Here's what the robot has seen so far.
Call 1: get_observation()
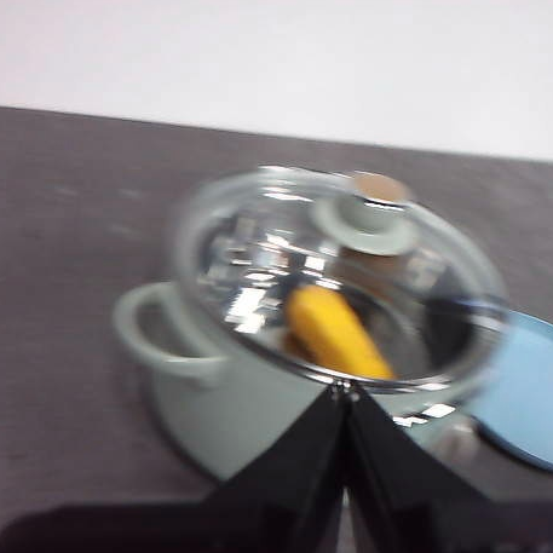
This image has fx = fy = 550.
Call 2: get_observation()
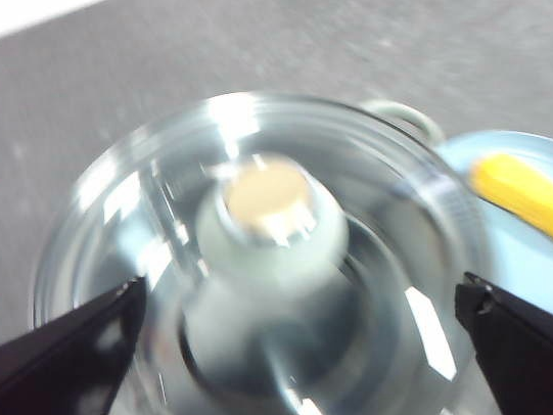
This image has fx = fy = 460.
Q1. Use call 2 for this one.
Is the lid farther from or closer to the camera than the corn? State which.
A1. closer

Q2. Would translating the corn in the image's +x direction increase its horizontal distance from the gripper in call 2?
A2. yes

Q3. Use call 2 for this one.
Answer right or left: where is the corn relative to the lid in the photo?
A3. right

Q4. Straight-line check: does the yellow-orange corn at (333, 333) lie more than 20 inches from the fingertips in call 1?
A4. no

